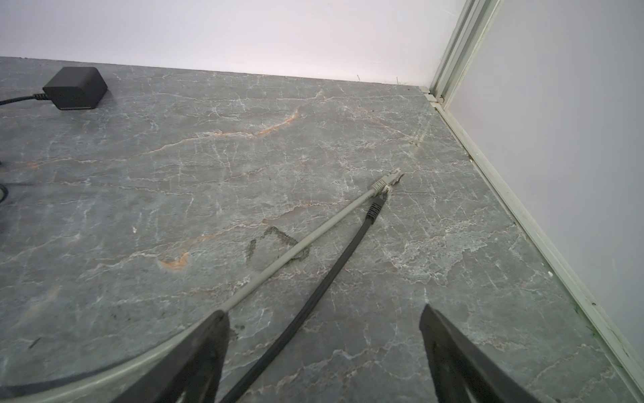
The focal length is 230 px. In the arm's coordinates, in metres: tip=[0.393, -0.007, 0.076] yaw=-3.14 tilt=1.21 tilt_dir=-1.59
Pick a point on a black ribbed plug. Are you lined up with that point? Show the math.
Black ribbed plug: pixel (379, 200)
Going straight down, the gripper lands at: (315, 353)
Offset right in the image: about 0.056 m
Offset up in the image: about 0.111 m
Image right, in the arm's axes = (cos(yaw), sin(yaw)) = (cos(-3.14), sin(-3.14)) = (-1.000, -0.002)
Image up, in the arm's axes = (-sin(yaw), cos(yaw)) = (0.002, -1.000)
Move = offset right * image right + offset up * image up = 0.056 * (-1.000, -0.002) + 0.111 * (0.002, -1.000) = (-0.056, -0.111) m
Goal = tip + move = (0.393, -0.007) + (-0.056, -0.111) = (0.337, -0.118) m
Distance to move = sqrt((-0.056)^2 + (-0.111)^2) = 0.124 m
Lined up (within 0.02 m)? 0.124 >= 0.02, so no
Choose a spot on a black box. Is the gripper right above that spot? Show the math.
Black box: pixel (77, 87)
Going straight down, the gripper lands at: (315, 353)
Offset right in the image: about -0.271 m
Offset up in the image: about 0.224 m
Image right, in the arm's axes = (cos(yaw), sin(yaw)) = (cos(-3.14), sin(-3.14)) = (-1.000, -0.002)
Image up, in the arm's axes = (-sin(yaw), cos(yaw)) = (0.002, -1.000)
Move = offset right * image right + offset up * image up = -0.271 * (-1.000, -0.002) + 0.224 * (0.002, -1.000) = (0.271, -0.223) m
Goal = tip + move = (0.393, -0.007) + (0.271, -0.223) = (0.664, -0.230) m
Distance to move = sqrt(0.271^2 + (-0.223)^2) = 0.351 m
Lined up (within 0.02 m)? 0.351 >= 0.02, so no
